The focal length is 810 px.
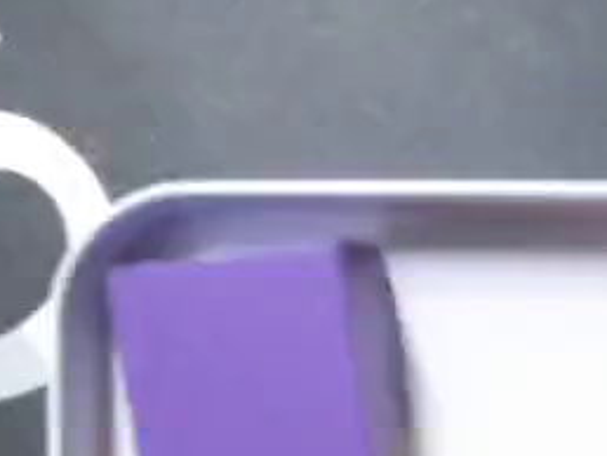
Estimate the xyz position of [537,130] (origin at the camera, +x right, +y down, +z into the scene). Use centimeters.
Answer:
(3.5, -1.5, 12.4)

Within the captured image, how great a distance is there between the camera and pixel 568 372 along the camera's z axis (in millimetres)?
119

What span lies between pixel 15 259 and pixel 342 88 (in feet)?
0.201

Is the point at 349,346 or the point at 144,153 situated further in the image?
the point at 144,153

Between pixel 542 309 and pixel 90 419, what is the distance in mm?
74

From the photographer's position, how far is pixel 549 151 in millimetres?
123

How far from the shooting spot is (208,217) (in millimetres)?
136

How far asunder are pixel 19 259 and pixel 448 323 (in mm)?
72

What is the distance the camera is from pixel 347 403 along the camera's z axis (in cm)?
9.8

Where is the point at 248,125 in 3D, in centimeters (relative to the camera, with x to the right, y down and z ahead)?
(-0.9, -1.6, 13.5)

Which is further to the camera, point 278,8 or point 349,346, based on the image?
point 278,8

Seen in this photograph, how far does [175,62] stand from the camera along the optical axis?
5.44 inches

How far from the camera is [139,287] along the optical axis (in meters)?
0.105

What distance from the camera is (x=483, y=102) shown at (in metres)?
0.126

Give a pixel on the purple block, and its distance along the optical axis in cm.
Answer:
(248, 372), 10.1 cm

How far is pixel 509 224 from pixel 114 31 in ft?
0.230

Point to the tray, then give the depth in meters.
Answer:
(568, 217), 0.121 meters

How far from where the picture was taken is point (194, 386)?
102 mm
